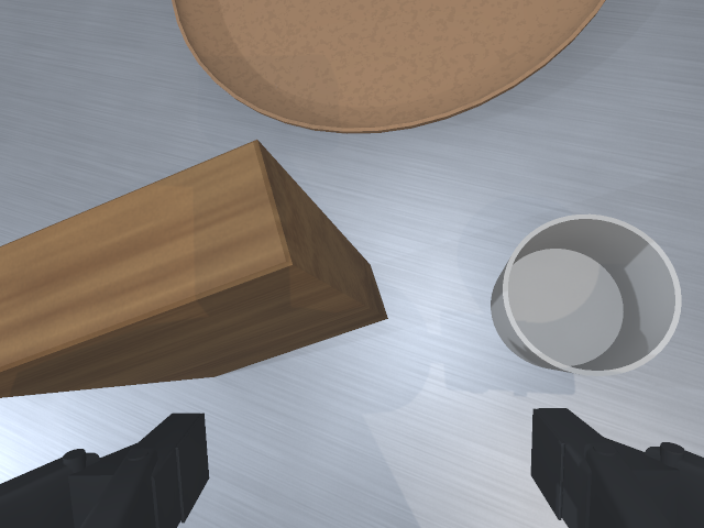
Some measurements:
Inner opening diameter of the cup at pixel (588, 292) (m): 0.05 metres
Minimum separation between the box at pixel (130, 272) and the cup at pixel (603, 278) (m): 0.05 metres
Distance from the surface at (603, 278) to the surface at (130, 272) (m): 0.18 metres
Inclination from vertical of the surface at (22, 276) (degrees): 90 deg
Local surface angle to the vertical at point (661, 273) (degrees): 0 deg
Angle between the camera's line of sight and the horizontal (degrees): 73 deg
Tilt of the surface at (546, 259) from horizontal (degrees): 0 deg
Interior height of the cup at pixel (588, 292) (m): 0.04 metres
